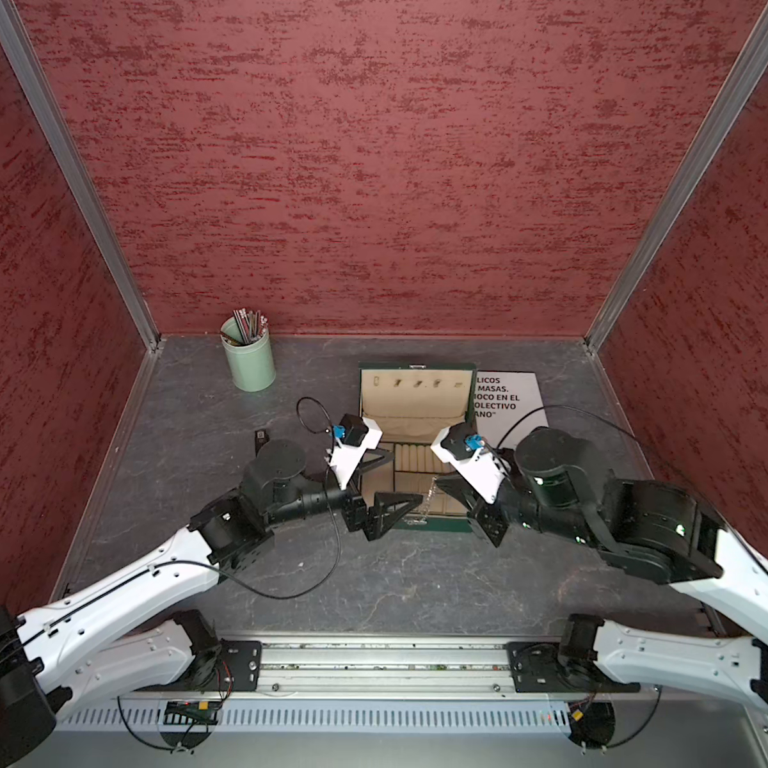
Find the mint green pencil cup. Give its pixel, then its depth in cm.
(252, 365), 105.7 cm
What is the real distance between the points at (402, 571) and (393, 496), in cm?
34.4
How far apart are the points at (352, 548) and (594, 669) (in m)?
0.42
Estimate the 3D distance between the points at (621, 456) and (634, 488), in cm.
67.6
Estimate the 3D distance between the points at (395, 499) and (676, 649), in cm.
38.2
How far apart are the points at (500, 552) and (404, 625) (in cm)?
23.1
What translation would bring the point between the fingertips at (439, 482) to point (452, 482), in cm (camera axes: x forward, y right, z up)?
-4.2, 0.9, 1.0
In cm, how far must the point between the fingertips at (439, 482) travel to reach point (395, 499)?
7.4
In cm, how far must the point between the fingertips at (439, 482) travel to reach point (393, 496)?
7.5
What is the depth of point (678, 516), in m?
0.41
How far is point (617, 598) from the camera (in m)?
0.83
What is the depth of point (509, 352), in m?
1.21
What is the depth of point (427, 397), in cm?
93.7
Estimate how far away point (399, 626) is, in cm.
79.7
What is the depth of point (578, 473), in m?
0.41
